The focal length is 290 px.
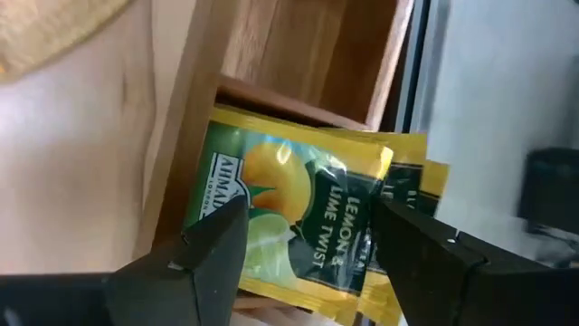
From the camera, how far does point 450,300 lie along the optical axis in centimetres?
6.5

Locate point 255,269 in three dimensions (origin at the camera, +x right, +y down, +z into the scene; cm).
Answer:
(-1.2, 3.9, 10.8)

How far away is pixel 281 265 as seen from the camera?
0.108 metres

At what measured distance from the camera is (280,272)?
108 mm

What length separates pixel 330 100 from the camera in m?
0.169

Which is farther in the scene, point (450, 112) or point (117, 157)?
point (450, 112)

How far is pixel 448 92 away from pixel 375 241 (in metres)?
1.575

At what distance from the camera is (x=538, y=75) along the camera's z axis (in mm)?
1789

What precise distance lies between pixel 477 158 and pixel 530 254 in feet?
3.632

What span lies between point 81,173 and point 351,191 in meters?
0.111

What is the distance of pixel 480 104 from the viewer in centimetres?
157.3

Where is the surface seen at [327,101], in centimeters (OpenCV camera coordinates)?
(2.3, -3.5, 17.0)

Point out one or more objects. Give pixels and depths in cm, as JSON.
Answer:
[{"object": "green-yellow tea sachet", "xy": [270, 181], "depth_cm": 11.0}]

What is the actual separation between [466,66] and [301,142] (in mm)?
1690

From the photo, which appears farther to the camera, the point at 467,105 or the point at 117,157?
the point at 467,105

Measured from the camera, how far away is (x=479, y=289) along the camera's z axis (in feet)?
0.184

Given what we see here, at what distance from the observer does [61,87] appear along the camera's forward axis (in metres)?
0.115
